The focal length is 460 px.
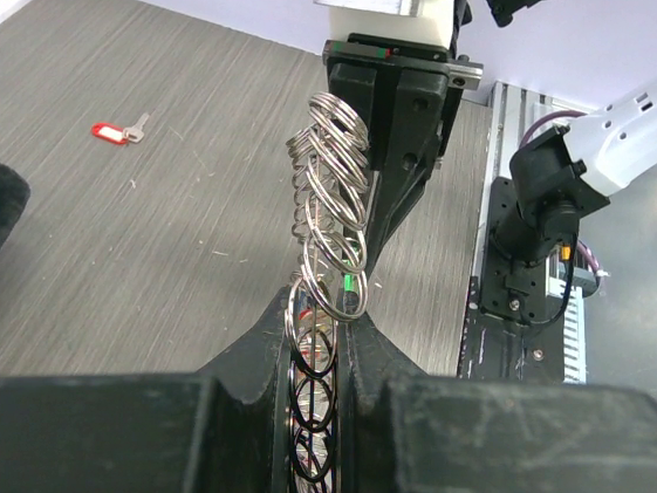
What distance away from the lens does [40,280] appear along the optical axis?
0.441m

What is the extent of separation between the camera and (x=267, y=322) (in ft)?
0.363

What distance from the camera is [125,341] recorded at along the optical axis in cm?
42.2

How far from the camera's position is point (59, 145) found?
1.752 ft

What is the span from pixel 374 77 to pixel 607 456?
0.697 ft

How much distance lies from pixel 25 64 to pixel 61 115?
11.4 centimetres

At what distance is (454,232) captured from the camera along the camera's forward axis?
549 millimetres

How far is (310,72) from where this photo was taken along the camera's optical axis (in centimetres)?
67.6

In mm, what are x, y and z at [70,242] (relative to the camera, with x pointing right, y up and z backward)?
(-267, 4, -468)

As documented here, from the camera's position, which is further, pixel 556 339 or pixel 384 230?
pixel 556 339

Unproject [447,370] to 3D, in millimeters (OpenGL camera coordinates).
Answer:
(117, -122, -453)

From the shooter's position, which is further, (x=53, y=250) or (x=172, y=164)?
(x=172, y=164)

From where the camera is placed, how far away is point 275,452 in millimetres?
77

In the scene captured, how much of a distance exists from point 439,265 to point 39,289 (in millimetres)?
414

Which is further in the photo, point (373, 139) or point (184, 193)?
point (184, 193)

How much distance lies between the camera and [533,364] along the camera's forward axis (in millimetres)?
466

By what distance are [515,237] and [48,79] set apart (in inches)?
24.18

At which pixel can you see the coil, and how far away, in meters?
(327, 192), 0.110 meters
